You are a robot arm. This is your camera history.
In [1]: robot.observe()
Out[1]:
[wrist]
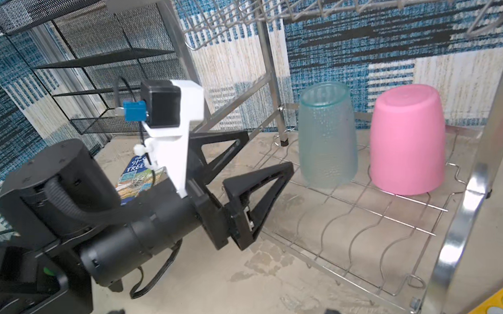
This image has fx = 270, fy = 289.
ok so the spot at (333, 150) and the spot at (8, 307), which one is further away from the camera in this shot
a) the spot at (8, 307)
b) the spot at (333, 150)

b

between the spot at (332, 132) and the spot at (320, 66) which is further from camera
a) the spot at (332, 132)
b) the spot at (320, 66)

b

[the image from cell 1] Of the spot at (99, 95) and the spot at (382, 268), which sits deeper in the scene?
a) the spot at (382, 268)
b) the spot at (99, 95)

b

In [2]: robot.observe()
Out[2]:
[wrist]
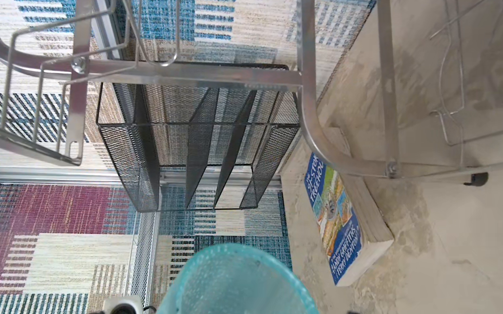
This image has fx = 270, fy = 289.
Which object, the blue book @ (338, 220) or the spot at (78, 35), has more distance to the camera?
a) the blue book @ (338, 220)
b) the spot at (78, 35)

a

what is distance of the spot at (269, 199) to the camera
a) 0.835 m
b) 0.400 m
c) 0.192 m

a

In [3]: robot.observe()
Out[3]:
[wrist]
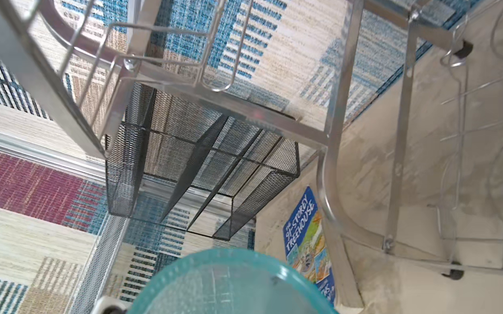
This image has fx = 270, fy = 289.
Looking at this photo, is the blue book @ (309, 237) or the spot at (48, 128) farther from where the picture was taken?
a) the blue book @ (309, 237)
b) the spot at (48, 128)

b

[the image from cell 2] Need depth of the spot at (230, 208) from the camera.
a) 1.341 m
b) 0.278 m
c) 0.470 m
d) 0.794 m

d

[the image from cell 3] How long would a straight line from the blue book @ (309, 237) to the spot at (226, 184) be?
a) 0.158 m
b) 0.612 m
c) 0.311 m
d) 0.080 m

c

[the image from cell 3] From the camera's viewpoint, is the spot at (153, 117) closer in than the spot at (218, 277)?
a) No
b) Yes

a

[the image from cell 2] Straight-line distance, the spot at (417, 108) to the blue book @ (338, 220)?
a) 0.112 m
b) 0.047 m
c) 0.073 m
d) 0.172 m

d

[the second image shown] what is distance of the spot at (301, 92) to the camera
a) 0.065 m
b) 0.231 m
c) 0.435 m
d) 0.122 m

b

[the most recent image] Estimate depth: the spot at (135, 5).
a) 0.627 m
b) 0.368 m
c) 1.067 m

b

